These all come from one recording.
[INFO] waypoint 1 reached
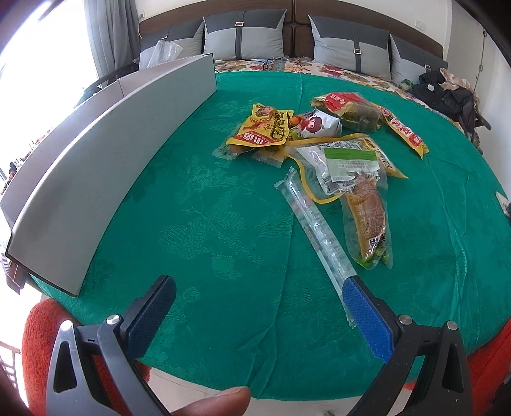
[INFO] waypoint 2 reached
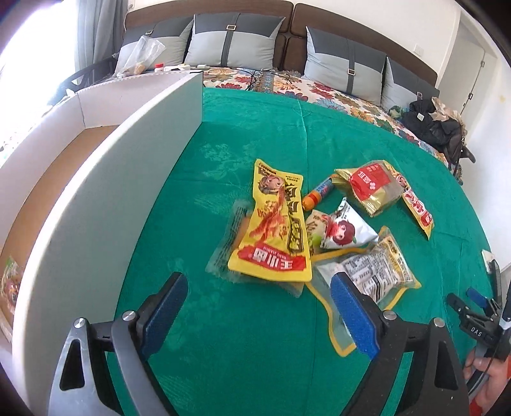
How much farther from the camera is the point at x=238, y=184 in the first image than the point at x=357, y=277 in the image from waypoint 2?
4.5cm.

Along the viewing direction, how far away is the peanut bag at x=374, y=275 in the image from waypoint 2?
16.3cm.

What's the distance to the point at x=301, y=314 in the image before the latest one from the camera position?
13.1cm.

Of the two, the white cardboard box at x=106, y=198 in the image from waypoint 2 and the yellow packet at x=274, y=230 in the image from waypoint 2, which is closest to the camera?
The white cardboard box.

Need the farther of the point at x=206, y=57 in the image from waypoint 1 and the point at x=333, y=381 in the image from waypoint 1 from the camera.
The point at x=206, y=57 in the image from waypoint 1.

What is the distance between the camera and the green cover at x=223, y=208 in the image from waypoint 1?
18.9cm.

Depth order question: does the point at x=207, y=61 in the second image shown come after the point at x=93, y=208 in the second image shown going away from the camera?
Yes.

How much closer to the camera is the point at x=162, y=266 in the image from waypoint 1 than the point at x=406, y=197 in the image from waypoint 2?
10.6cm.

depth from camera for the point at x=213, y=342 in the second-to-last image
12.0cm.

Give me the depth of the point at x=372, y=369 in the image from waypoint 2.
4.1cm.

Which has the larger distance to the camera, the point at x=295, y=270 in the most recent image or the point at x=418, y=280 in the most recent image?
The point at x=418, y=280 in the most recent image.

